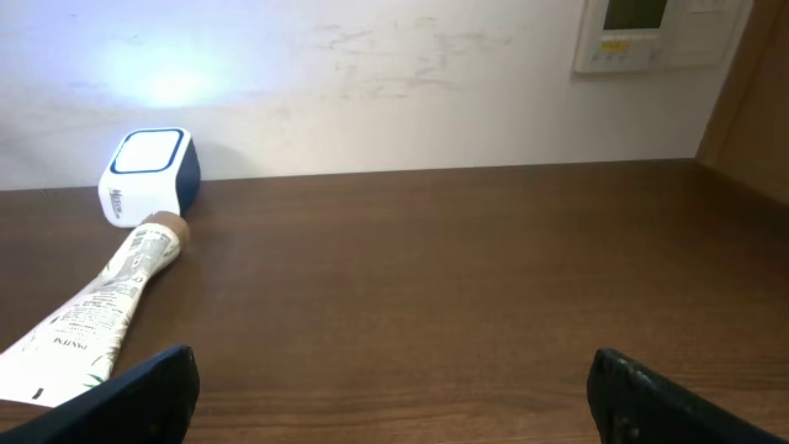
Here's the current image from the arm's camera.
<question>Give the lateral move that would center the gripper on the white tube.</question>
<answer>Left by 23.8 centimeters</answer>
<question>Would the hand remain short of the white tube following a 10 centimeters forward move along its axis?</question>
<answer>Yes</answer>
